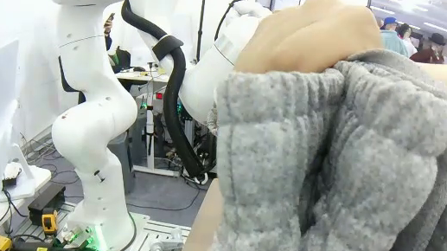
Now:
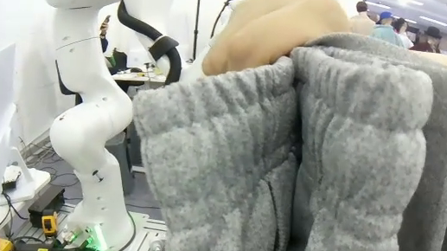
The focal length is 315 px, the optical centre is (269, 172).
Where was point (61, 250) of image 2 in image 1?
[61, 250]
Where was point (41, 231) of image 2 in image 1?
[40, 229]
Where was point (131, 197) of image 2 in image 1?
[132, 197]
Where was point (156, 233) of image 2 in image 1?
[156, 235]
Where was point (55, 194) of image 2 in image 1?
[56, 192]
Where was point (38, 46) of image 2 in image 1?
[41, 42]
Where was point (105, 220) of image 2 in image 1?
[106, 220]
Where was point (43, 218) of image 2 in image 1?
[43, 216]
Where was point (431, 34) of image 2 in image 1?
[435, 40]
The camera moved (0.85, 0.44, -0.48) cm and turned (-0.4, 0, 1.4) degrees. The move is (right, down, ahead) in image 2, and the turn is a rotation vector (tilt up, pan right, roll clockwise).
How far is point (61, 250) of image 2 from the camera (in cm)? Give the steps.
Same point in image 1: (61, 250)
Lens distortion: too large to triangulate
Estimated depth ≈ 60.9 cm
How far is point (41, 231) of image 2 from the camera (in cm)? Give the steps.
Same point in image 1: (40, 229)
Lens distortion: too large to triangulate
Estimated depth ≈ 73.1 cm
